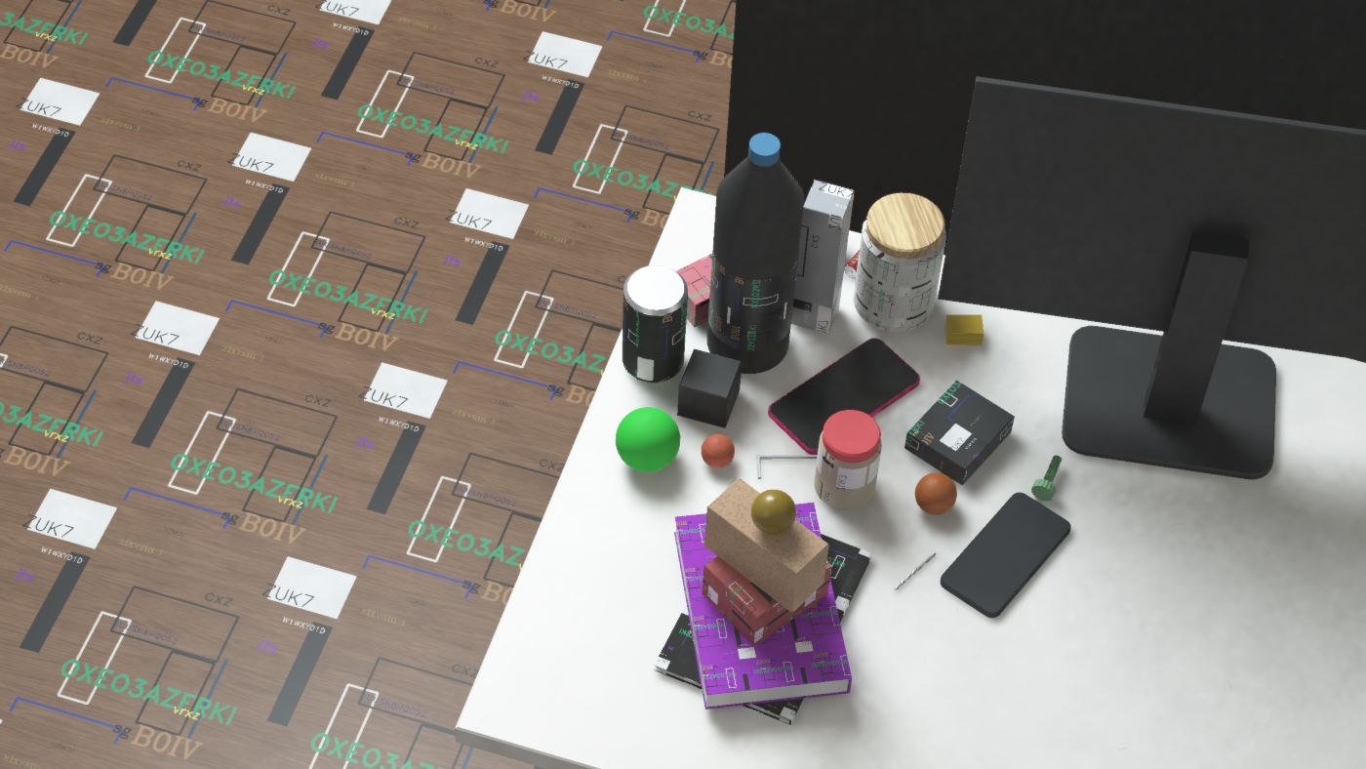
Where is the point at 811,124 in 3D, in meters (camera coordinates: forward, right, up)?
(3.164, 0.154, 0.311)

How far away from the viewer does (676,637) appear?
8.482 feet

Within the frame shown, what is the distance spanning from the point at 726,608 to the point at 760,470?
0.212 m

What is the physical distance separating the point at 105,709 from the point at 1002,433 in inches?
54.35

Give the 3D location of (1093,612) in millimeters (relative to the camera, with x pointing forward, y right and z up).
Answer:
(2631, 408, -227)

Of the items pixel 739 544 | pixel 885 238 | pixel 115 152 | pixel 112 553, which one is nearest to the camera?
pixel 739 544

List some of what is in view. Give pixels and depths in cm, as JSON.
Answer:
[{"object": "jar", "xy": [900, 263], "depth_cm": 274.3}]

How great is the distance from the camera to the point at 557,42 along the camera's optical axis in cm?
426.0

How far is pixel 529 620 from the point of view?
260.4 cm

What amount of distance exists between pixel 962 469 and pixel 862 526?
0.391ft

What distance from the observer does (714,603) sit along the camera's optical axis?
2.570 m

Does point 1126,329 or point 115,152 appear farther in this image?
point 115,152

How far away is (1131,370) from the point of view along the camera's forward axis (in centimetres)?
280.5

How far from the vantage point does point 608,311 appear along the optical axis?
3.927m

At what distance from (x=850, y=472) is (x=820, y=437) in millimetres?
48

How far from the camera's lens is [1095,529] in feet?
8.831

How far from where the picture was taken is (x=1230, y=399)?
278.6 cm

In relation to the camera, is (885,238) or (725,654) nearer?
(725,654)
